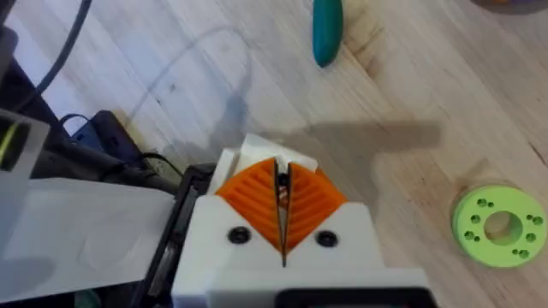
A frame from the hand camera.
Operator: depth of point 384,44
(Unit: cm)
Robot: I'd estimate 36.3 cm.
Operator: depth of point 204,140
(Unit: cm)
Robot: I'd estimate 40.1 cm.
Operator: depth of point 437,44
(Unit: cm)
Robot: I'd estimate 35.5 cm.
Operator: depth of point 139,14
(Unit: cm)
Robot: I'd estimate 40.6 cm.
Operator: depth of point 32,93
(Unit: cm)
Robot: I'd estimate 42.7 cm.
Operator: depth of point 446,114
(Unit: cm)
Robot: I'd estimate 35.7 cm.
